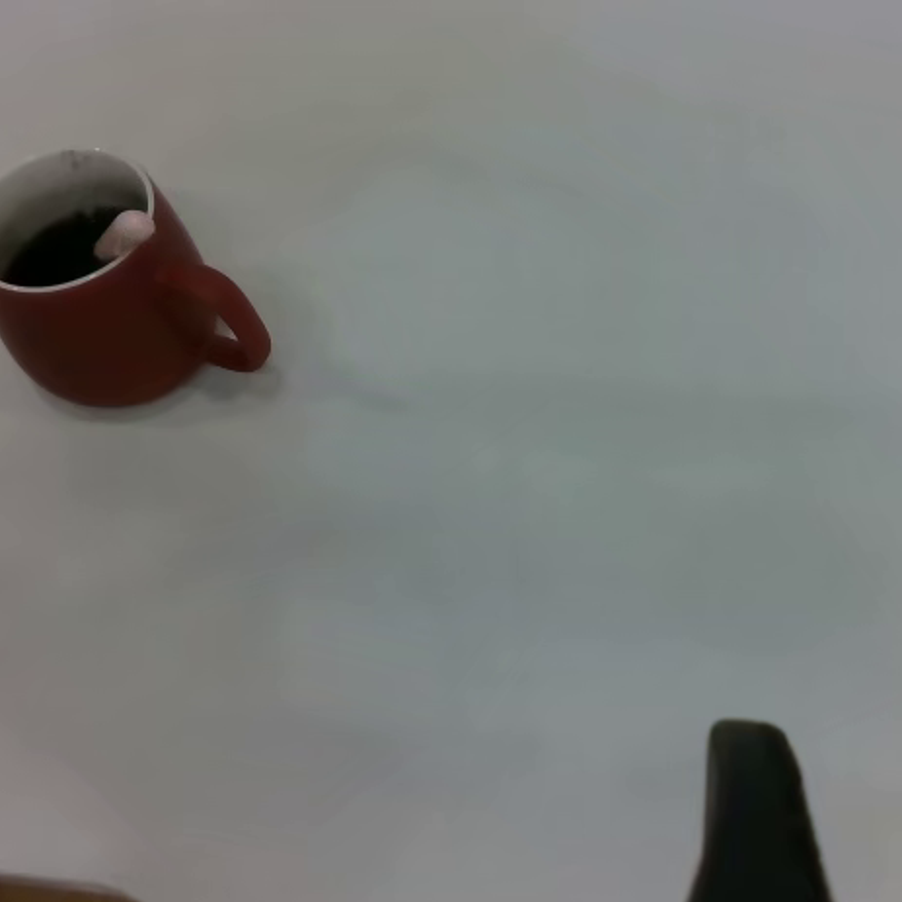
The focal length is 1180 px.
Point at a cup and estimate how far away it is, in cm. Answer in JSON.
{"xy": [100, 293], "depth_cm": 49.5}
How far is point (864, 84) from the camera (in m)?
0.659
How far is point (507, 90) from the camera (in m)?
0.655
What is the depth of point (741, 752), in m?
0.117
